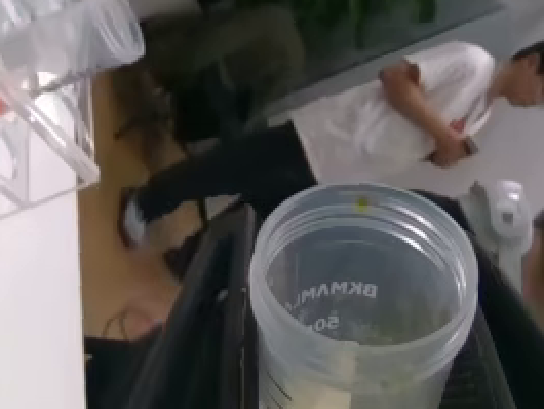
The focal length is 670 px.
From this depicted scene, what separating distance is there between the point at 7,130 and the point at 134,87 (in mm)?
2644

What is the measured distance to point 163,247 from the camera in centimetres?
261.1

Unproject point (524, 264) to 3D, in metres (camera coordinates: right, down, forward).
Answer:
(0.289, 0.068, 0.750)

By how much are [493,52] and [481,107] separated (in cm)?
134.1

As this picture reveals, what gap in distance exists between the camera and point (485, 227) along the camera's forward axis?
725 mm

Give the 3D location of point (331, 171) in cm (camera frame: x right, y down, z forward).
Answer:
(19.8, -10.4, 222.4)

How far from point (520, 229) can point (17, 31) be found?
594 millimetres

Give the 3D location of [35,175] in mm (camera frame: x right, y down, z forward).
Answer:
(-142, -16, 409)

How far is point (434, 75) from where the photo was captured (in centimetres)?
210.2

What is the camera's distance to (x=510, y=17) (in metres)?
3.274

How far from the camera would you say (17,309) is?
13.59 inches

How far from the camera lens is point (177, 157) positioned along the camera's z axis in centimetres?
323.4

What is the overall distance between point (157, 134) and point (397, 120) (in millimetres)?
1291

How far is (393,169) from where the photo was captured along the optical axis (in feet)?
7.287

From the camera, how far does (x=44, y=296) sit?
1.227 feet

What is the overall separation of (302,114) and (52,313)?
6.330ft

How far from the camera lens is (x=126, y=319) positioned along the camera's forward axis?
82.22 inches

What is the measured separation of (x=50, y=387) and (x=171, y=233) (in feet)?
7.827
